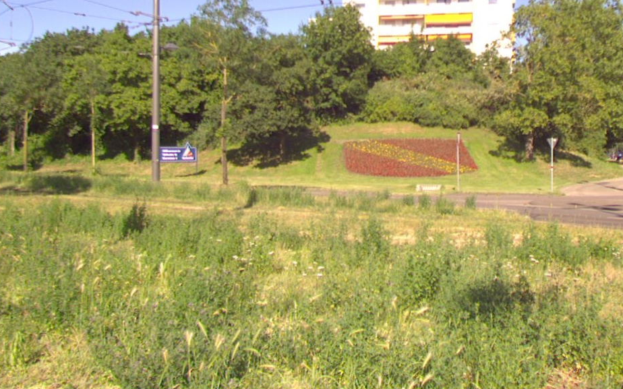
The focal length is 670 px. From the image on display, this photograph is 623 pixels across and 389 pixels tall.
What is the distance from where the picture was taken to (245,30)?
1058 inches

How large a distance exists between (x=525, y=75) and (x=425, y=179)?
31.6 ft

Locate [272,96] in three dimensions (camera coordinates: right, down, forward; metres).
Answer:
(-2.48, -6.27, 44.10)

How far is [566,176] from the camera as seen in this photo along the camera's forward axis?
44.8 metres

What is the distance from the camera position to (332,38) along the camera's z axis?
5140 centimetres

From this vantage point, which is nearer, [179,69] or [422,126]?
[422,126]

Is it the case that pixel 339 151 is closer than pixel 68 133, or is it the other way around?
pixel 339 151

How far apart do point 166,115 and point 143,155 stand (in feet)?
17.2

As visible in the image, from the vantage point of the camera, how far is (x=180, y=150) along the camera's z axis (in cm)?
5647

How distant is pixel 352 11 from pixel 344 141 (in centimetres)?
1030

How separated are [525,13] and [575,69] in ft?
19.6

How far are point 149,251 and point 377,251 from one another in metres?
2.86

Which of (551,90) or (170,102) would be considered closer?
(551,90)

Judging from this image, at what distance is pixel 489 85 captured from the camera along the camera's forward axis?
56887 mm

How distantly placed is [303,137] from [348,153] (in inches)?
242

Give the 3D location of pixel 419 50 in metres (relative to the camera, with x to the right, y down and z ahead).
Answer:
(9.92, -12.85, 60.66)

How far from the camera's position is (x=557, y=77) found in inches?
1752

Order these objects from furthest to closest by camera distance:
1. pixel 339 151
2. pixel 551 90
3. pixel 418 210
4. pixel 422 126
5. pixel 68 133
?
pixel 68 133, pixel 422 126, pixel 339 151, pixel 551 90, pixel 418 210

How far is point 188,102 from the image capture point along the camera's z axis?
55847mm

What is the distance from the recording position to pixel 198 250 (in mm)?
7756

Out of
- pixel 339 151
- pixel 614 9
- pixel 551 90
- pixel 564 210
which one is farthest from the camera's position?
pixel 614 9

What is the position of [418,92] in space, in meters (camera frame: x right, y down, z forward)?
(8.66, -8.02, 53.58)

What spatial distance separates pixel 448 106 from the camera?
170ft
